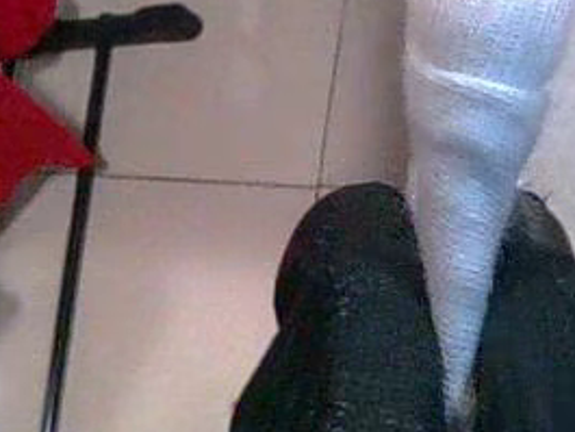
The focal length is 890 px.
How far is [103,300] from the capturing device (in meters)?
1.042

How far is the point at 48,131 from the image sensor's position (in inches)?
36.45

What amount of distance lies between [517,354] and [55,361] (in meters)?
1.039

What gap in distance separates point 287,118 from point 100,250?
27.2 cm

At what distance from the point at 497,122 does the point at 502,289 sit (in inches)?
0.54

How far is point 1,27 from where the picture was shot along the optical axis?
0.957m

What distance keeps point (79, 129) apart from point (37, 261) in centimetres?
16.8

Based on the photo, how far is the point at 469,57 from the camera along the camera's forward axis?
63 mm

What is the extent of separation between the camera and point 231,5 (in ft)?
3.481

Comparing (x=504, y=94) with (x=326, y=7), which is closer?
(x=504, y=94)

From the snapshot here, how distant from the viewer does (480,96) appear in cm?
6.4

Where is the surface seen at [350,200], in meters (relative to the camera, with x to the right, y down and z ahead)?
(0.006, -0.001, 0.084)

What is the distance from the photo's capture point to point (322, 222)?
82 millimetres

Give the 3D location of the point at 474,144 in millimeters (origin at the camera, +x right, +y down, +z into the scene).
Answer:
(14, -5, 65)

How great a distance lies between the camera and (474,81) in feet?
0.209

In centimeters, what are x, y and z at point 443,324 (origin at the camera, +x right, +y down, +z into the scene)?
(1.2, 0.8, 6.7)

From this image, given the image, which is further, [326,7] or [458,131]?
[326,7]

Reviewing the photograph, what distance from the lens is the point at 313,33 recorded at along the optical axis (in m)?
1.011
